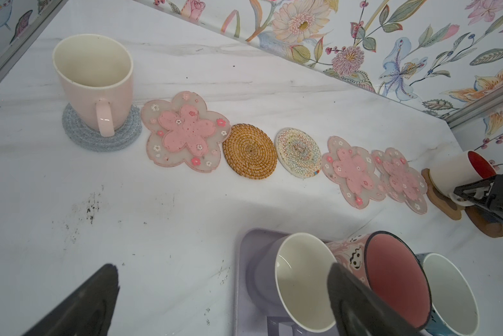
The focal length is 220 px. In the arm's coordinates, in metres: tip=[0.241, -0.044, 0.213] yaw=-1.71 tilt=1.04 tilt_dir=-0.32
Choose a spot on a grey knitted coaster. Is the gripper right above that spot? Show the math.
Grey knitted coaster: at (77, 136)
Spot straight below the gripper: (169, 290)
Offset right in the image ≈ -0.150 m
Offset up in the image ≈ 0.174 m
Image right, in the arm's axes = (cos(yaw), sin(yaw)) = (cos(-1.71), sin(-1.71)) = (-0.139, -0.990)
Image up, in the arm's axes = (-sin(yaw), cos(yaw)) = (0.990, -0.139)
Move = offset right · image right + offset up · image up = -0.150 · (-0.139, -0.990) + 0.174 · (0.990, -0.139) = (0.193, 0.124) m
Goal = tip + move = (0.241, -0.044) + (0.193, 0.124) = (0.434, 0.080) m
Distance to move = √(0.193² + 0.124²) = 0.229 m
Lined up (within 0.02 m)? 0.229 ≥ 0.02, so no
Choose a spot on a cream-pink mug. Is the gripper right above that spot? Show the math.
Cream-pink mug: at (94, 79)
Spot straight below the gripper: (169, 290)
Offset right in the image ≈ -0.135 m
Offset up in the image ≈ 0.229 m
Image right, in the arm's axes = (cos(yaw), sin(yaw)) = (cos(-1.71), sin(-1.71)) = (-0.139, -0.990)
Image up, in the arm's axes = (-sin(yaw), cos(yaw)) = (0.990, -0.139)
Move = offset right · image right + offset up · image up = -0.135 · (-0.139, -0.990) + 0.229 · (0.990, -0.139) = (0.245, 0.102) m
Goal = tip + move = (0.241, -0.044) + (0.245, 0.102) = (0.486, 0.058) m
Distance to move = √(0.245² + 0.102²) = 0.265 m
Lined up (within 0.02 m)? 0.265 ≥ 0.02, so no
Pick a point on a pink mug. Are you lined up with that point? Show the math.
Pink mug: at (352, 260)
Spot straight below the gripper: (169, 290)
Offset right in the image ≈ 0.182 m
Offset up in the image ≈ 0.025 m
Image right, in the arm's axes = (cos(yaw), sin(yaw)) = (cos(-1.71), sin(-1.71)) = (-0.139, -0.990)
Image up, in the arm's axes = (-sin(yaw), cos(yaw)) = (0.990, -0.139)
Move = offset right · image right + offset up · image up = 0.182 · (-0.139, -0.990) + 0.025 · (0.990, -0.139) = (-0.001, -0.184) m
Goal = tip + move = (0.241, -0.044) + (-0.001, -0.184) = (0.240, -0.228) m
Distance to move = √((-0.001)² + (-0.184)²) = 0.184 m
Lined up (within 0.02 m)? 0.184 ≥ 0.02, so no
